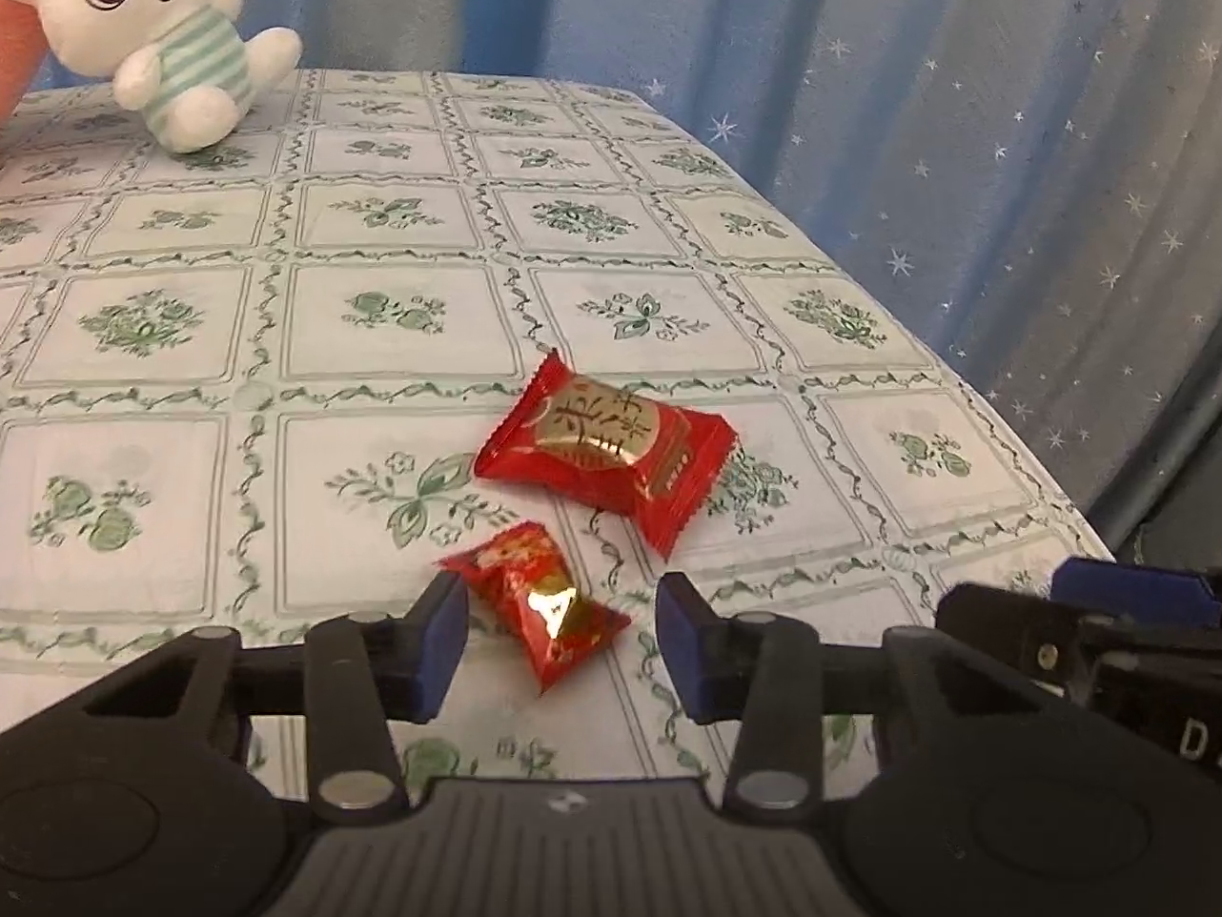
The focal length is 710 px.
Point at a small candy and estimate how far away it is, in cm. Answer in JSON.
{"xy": [624, 453], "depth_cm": 19.6}
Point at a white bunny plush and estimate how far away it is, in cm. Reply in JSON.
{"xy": [127, 6], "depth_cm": 27.8}
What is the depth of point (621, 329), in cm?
28.3
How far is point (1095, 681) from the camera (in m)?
0.106
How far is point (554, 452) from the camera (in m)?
0.202
